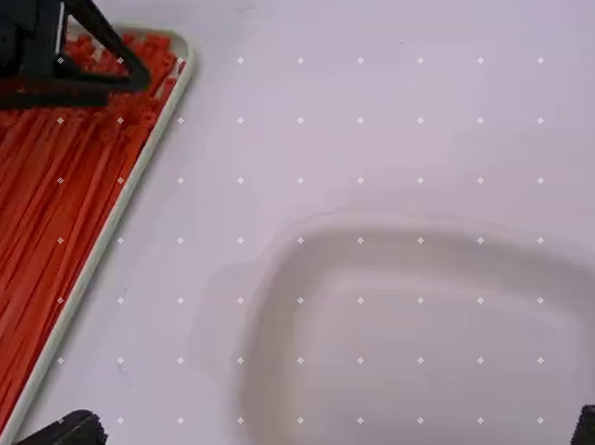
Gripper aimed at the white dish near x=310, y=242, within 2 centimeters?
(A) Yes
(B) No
(B) No

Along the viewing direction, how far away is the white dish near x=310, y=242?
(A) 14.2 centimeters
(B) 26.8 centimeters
(B) 26.8 centimeters

